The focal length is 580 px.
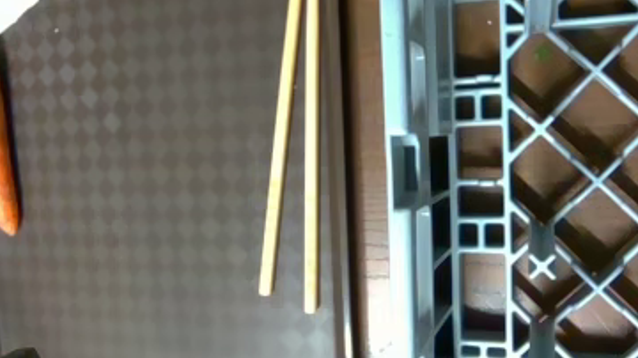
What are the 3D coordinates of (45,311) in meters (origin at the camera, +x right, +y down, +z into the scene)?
(-0.199, 0.097, 0.430)

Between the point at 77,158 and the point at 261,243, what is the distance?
14.9 cm

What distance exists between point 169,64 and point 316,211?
135 millimetres

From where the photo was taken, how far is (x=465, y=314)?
0.316 meters

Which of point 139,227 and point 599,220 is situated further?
point 139,227

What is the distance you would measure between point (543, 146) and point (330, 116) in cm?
11.9

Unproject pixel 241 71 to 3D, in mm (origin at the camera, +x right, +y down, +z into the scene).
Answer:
(-46, -65, 355)

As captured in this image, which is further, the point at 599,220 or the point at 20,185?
the point at 20,185

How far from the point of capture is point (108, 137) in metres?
0.396

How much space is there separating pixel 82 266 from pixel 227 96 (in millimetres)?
166

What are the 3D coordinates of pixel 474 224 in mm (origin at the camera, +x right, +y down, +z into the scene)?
(84, 24, 304)

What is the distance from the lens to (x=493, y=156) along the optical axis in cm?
30.3

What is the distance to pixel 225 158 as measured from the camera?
365mm

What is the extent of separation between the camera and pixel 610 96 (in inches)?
11.06

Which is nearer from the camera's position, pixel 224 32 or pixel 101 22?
pixel 224 32

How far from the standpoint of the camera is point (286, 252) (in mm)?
355

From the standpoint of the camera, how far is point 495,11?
298mm

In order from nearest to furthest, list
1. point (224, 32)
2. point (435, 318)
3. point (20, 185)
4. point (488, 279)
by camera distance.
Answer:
point (435, 318) < point (488, 279) < point (224, 32) < point (20, 185)

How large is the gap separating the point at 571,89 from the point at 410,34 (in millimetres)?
109

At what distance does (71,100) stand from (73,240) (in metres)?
0.098

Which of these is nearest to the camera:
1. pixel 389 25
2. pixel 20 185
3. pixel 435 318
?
pixel 389 25

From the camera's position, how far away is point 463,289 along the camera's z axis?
1.028ft

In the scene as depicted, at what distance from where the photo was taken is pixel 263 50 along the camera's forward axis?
34.9cm
